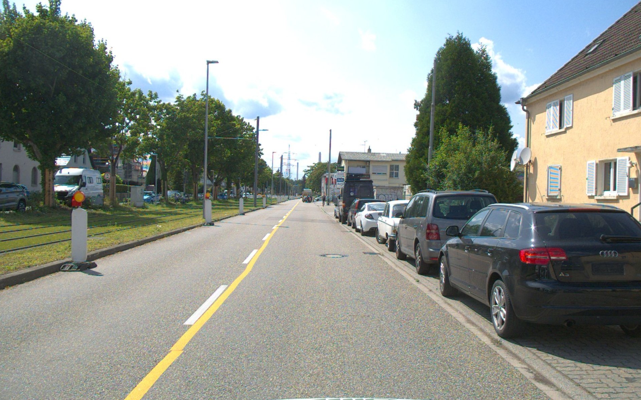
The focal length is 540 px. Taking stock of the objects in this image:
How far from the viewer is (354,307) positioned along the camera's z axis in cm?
768

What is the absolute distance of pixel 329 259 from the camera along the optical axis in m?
13.6

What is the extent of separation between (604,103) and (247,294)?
705 inches

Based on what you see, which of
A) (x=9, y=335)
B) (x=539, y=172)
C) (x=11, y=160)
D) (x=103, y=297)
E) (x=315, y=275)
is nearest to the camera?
(x=9, y=335)

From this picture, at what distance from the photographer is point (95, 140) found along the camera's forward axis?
3452 centimetres

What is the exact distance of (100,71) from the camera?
31.7m

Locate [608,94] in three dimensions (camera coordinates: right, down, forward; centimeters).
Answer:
(1097, -382, 2054)

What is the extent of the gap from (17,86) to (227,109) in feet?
153

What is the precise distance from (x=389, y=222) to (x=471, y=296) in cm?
719

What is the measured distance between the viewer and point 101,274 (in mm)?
10680

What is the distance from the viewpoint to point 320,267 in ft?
39.3

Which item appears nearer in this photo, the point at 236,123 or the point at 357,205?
the point at 357,205

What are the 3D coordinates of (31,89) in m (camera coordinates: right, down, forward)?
(-15.68, -5.72, 29.66)

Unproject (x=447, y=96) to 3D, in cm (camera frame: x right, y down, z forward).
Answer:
(941, -734, 4026)

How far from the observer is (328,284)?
970cm

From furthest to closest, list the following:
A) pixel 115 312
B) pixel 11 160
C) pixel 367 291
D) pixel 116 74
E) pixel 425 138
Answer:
pixel 11 160, pixel 425 138, pixel 116 74, pixel 367 291, pixel 115 312

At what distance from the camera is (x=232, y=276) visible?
34.8ft

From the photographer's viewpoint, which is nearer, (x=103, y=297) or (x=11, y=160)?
(x=103, y=297)

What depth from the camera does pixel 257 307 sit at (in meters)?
7.66

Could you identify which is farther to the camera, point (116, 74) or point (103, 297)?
point (116, 74)

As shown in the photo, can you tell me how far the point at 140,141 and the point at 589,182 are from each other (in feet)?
145

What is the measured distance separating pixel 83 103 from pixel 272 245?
63.8 feet

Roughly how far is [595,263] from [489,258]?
1.71 metres
